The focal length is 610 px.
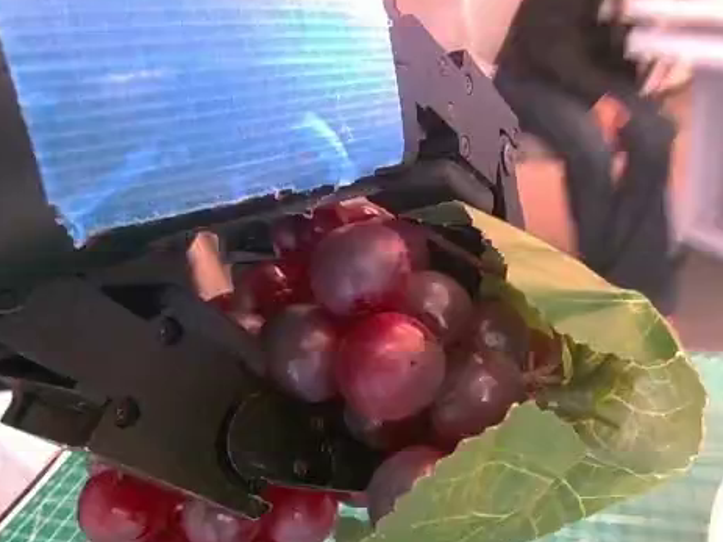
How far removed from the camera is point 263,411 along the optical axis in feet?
0.308

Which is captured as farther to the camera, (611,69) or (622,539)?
(611,69)

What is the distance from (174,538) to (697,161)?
2.175 meters

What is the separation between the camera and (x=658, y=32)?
4.950ft

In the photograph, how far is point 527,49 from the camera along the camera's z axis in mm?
1650

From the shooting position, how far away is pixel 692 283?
1825mm

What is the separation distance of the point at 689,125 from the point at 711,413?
1892 millimetres

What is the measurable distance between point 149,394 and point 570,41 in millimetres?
1740

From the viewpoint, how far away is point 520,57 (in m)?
1.665

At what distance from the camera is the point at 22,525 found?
29.1 centimetres

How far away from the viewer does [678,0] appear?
1.449m

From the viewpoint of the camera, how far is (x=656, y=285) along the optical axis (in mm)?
1562

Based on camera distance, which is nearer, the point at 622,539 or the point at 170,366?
the point at 170,366

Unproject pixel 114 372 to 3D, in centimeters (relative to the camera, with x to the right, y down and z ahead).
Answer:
(-3.1, 1.3, 7.9)

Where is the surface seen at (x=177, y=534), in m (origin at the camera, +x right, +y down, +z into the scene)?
(-0.031, 0.045, 0.103)

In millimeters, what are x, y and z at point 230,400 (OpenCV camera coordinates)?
(-19, 19, 92)

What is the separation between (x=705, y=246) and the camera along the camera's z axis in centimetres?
196.2

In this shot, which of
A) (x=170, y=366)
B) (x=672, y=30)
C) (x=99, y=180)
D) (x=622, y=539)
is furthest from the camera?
(x=672, y=30)

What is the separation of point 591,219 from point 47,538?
59.09 inches

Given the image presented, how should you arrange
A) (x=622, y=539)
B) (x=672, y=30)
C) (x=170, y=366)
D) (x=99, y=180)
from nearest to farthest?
(x=99, y=180), (x=170, y=366), (x=622, y=539), (x=672, y=30)

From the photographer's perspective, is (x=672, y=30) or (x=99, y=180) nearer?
(x=99, y=180)

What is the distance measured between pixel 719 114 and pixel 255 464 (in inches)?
84.80
